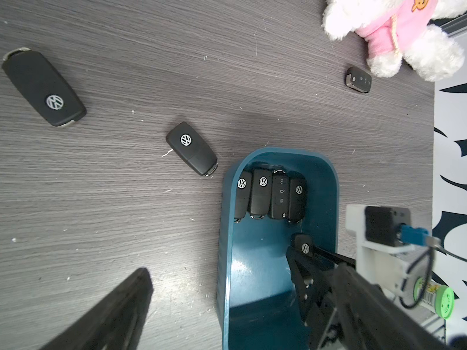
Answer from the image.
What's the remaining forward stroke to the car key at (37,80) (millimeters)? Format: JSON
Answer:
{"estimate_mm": 133}
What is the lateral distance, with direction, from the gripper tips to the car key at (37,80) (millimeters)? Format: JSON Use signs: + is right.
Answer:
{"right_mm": -186}
